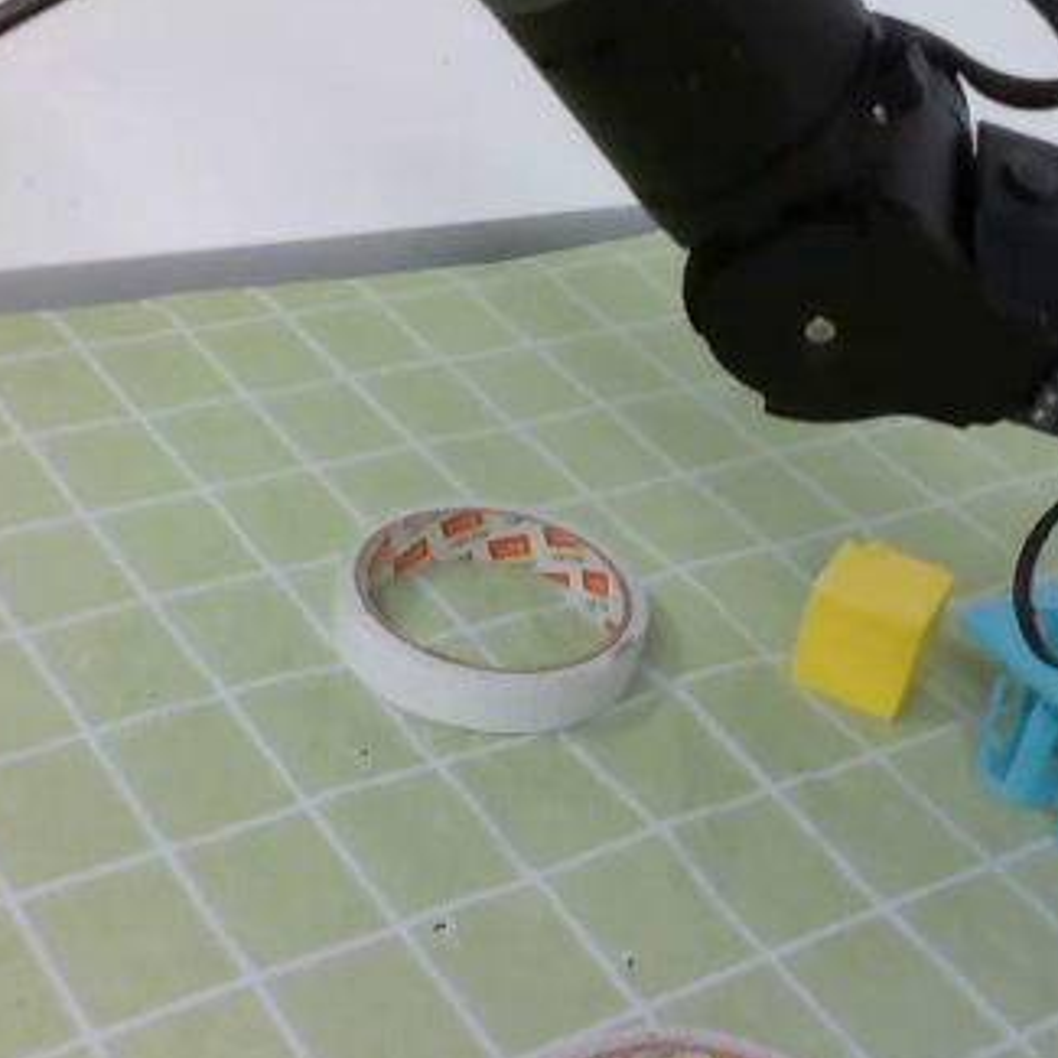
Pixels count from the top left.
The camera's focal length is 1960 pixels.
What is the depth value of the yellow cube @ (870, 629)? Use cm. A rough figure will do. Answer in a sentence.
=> Measured from the camera, the yellow cube @ (870, 629) is 59 centimeters away.
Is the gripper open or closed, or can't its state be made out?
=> Can't be made out
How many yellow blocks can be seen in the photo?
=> There is one yellow block.
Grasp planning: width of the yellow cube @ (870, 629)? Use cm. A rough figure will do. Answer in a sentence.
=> To fit around the yellow cube @ (870, 629), the fingers should spread 4 centimeters.
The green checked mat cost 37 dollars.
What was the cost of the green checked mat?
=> The green checked mat cost 37 dollars.
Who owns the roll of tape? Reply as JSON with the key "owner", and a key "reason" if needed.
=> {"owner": null, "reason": "The photo can't show who owns the roll of tape, so I can't tell."}
